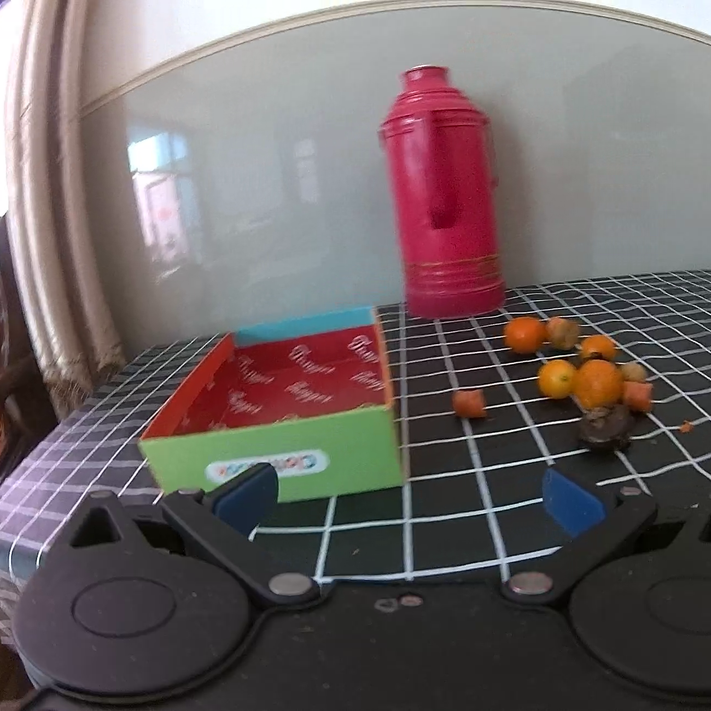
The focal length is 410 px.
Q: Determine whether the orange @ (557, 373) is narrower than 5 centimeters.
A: yes
